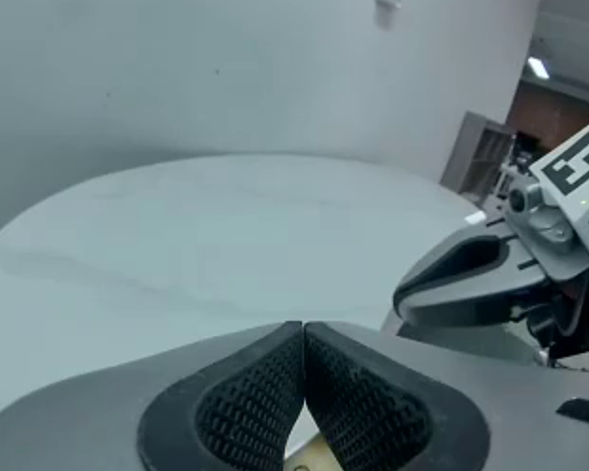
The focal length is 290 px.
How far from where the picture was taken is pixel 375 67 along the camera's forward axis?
88.1cm

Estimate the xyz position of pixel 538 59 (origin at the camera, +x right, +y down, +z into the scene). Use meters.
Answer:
(4.443, -2.942, 3.603)

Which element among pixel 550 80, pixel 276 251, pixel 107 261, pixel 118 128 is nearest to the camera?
pixel 107 261

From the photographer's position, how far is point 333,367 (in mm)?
96

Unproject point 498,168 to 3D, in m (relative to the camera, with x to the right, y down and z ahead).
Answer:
(1.706, -0.505, 2.056)

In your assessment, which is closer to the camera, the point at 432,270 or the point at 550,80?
the point at 432,270

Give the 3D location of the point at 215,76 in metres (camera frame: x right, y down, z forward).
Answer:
(-0.196, -0.385, 0.621)

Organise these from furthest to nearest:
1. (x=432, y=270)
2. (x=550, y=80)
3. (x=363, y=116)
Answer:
(x=550, y=80) → (x=363, y=116) → (x=432, y=270)

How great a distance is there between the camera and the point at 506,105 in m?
1.817

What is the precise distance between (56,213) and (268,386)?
48.6cm

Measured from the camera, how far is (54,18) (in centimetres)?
35.6

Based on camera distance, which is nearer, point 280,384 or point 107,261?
point 280,384

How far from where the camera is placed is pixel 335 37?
2.391 feet

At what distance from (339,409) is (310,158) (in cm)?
88.1

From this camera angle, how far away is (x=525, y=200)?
0.174 metres

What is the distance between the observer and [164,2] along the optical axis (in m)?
0.455

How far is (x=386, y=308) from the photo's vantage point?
0.406 metres

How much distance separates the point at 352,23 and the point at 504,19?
1.367 m

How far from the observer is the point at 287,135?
2.769 feet

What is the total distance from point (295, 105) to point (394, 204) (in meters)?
0.409

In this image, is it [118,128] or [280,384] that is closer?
[280,384]

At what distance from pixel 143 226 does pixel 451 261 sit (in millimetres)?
423

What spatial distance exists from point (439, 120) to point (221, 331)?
1480mm
